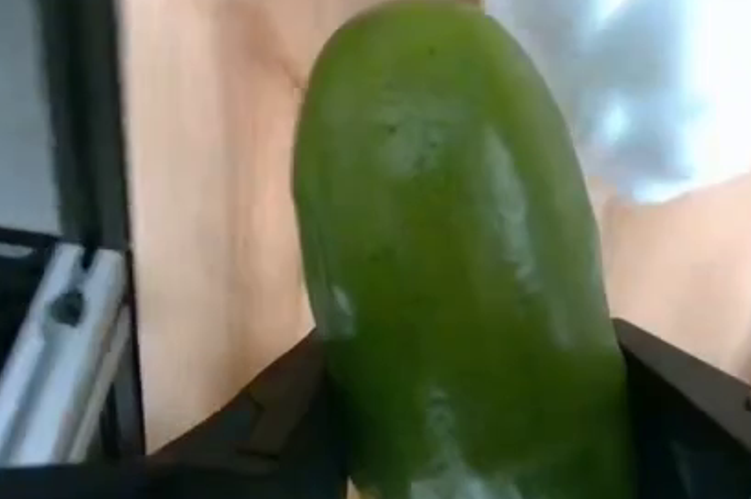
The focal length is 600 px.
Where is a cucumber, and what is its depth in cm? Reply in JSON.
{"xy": [448, 230], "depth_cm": 6.9}
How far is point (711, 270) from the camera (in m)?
0.164
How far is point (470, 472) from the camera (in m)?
0.074
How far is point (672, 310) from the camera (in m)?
0.169
